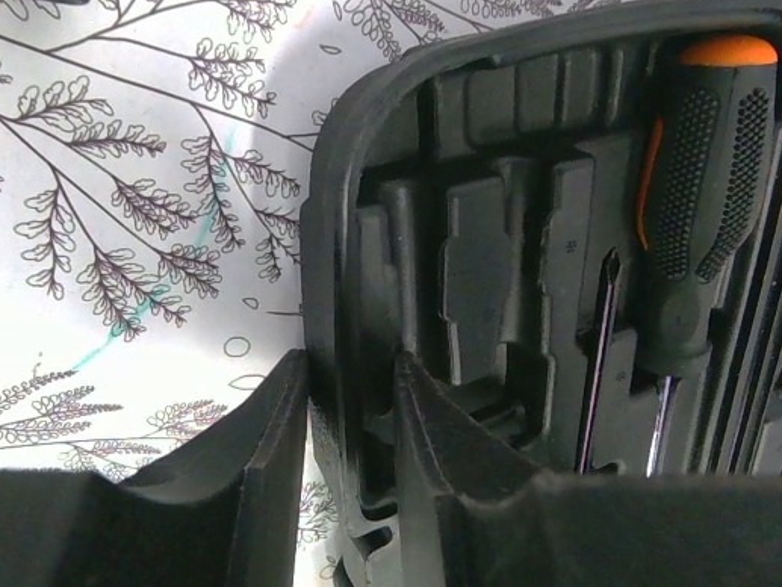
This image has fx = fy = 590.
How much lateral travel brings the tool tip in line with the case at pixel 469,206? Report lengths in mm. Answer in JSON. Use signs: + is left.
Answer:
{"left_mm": -26}
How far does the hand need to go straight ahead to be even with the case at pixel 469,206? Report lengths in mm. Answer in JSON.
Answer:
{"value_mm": 13}
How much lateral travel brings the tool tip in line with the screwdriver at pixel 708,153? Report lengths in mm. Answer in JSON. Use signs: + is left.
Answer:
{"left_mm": -92}
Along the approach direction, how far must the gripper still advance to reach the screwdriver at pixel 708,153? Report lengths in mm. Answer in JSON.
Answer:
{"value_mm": 40}
